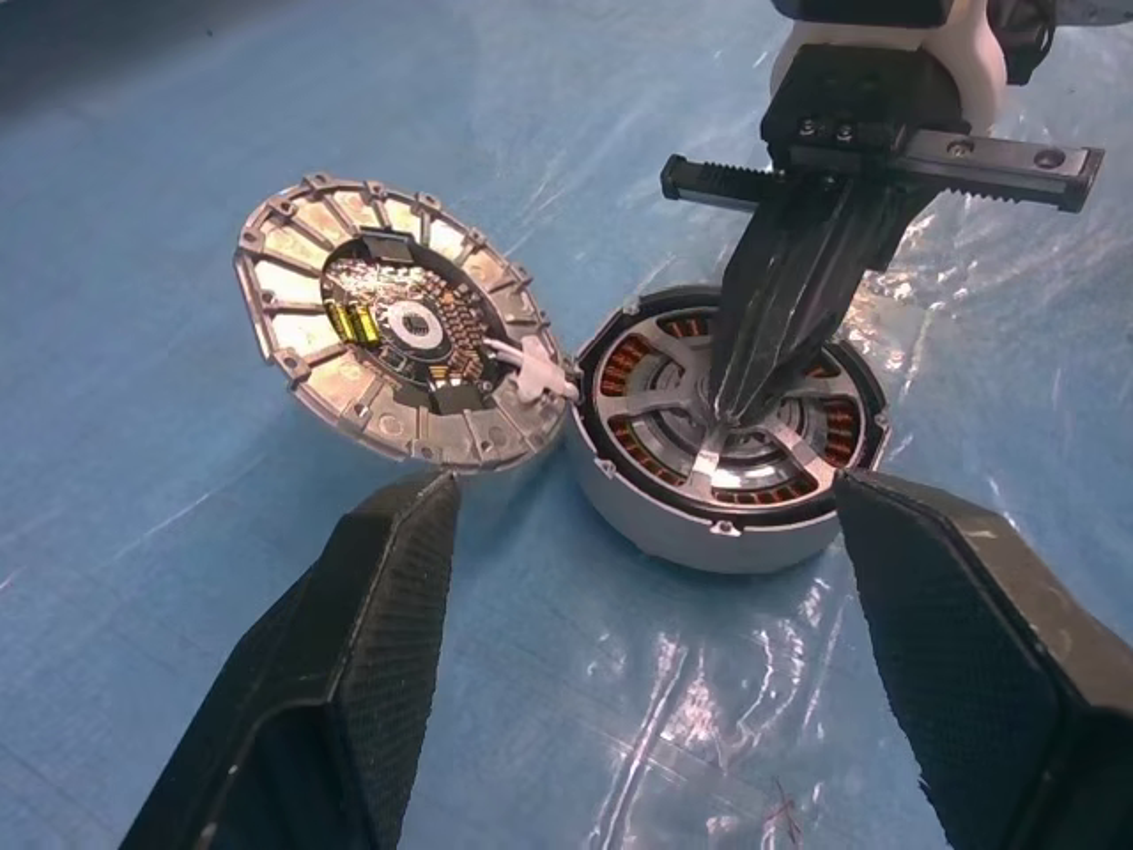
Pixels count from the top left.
Side to side, the width of the lid is about 9 cm.
From the lid at <402, 328> to the wrinkled plastic sheet at <631, 700> it is 11 cm.
